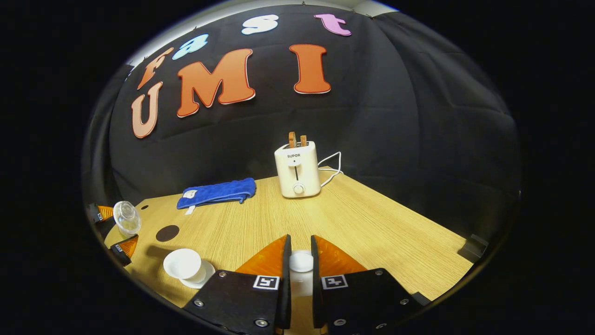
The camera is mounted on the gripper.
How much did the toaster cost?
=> I can't tell its price.
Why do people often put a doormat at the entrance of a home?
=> It lets people wipe their shoes so less dirt gets carried inside.
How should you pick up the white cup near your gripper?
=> Grip it gently by its sides and keep it steady so that it doesn't tip or slip.
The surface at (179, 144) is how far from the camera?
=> Approx. 508 mm.
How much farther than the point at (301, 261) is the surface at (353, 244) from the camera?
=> Approx. 119 mm.
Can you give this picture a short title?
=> Tabletop Beneath Colorful Letters
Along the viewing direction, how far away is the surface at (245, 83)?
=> Approx. 481 mm.
